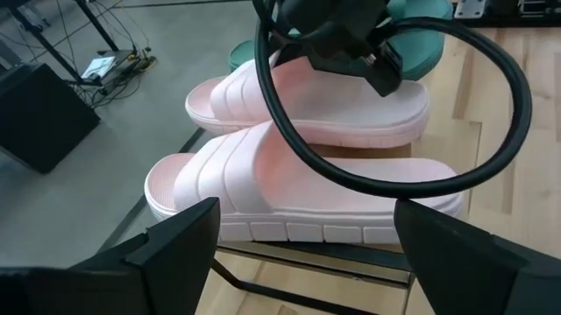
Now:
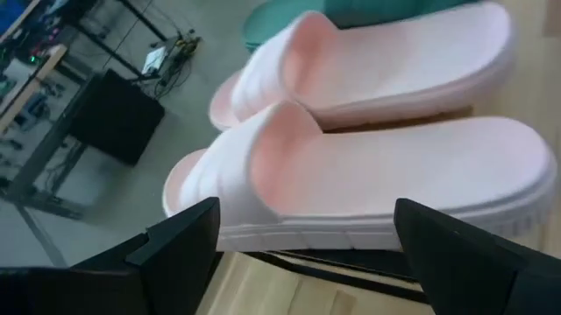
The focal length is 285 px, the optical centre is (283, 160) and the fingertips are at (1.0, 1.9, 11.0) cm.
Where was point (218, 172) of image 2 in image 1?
[223, 168]
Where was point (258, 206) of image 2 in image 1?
[257, 197]
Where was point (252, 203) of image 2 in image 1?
[252, 194]
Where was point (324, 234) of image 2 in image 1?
[305, 227]
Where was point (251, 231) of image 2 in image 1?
[243, 219]
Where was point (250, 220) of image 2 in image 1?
[246, 209]
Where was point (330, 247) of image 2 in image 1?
[304, 239]
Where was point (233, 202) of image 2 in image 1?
[235, 193]
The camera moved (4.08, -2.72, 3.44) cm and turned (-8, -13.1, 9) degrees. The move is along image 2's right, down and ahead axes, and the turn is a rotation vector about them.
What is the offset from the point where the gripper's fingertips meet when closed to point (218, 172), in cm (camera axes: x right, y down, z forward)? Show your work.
In image 1: (223, 168)
Lens distortion: small
With the camera's turn undone = (223, 168) rotated by (8, 13.1, -9) degrees = (288, 132)
Disparity in x = 288 - 218 = 70 px
Pixels from centre = 288 - 283 = 5 px
Depth = (focal length * move right - pixels from centre * move ahead) / disparity = (285 * 4.08 - 5 * 3.44) / 70 = (1162.8 - 17.2) / 70 = 1145.6 / 70 = 16.4 cm
Right of the camera = (x - centre x) * depth / focal length = (218 - 283) * 16.4 / 285 = -3.7 cm
Down from the camera = (y - centre y) * depth / focal length = (172 - 160) * 16.4 / 285 = 0.7 cm
Offset = (right, down, depth) - fingertips = (-3.7, 0.7, 16.4) - (1.0, 1.9, 11.0) = (-4.7, -1.2, 5.4) cm
Is that point where the fingertips would close? no
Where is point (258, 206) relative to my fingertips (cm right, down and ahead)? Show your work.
In image 1: (257, 197)
Lens distortion: small
With the camera's turn undone = (257, 197) rotated by (8, 13.1, -9) degrees = (325, 156)
Disparity in x = 325 - 258 = 67 px
Pixels from centre = 325 - 283 = 42 px
Depth = (focal length * move right - pixels from centre * move ahead) / disparity = (285 * 4.08 - 42 * 3.44) / 67 = (1162.8 - 144.48) / 67 = 1018.32 / 67 = 15.2 cm
Right of the camera = (x - centre x) * depth / focal length = (258 - 283) * 15.2 / 285 = -1.3 cm
Down from the camera = (y - centre y) * depth / focal length = (206 - 160) * 15.2 / 285 = 2.5 cm
Offset = (right, down, depth) - fingertips = (-1.3, 2.5, 15.2) - (1.0, 1.9, 11.0) = (-2.3, 0.6, 4.2) cm
Is that point where the fingertips would close? no
